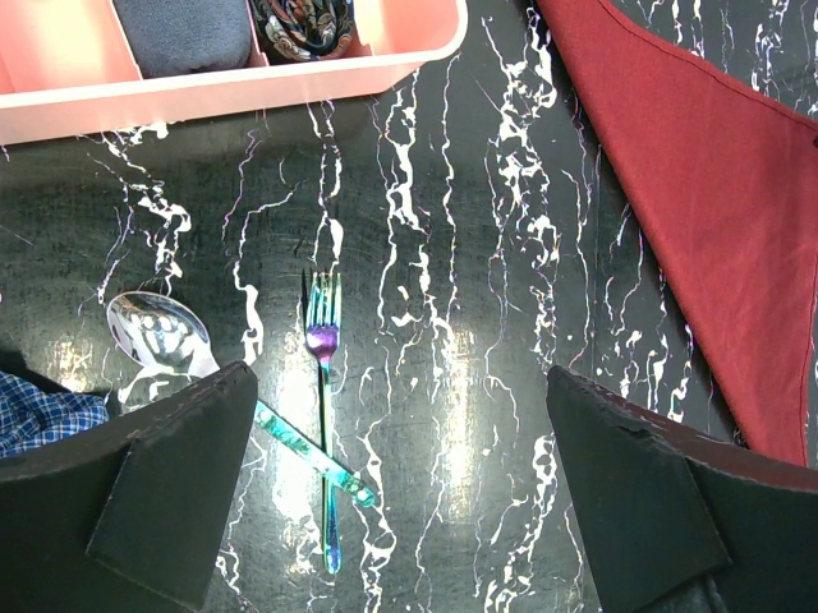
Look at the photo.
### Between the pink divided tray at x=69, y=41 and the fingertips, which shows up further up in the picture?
the pink divided tray at x=69, y=41

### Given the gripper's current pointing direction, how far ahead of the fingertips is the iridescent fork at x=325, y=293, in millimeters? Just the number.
151

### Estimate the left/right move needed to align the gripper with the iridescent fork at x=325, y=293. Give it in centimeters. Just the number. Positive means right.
-5.8

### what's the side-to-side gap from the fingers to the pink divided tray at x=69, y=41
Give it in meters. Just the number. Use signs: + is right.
-0.191

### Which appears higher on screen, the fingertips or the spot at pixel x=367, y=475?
the fingertips

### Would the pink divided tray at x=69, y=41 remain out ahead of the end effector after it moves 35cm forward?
no

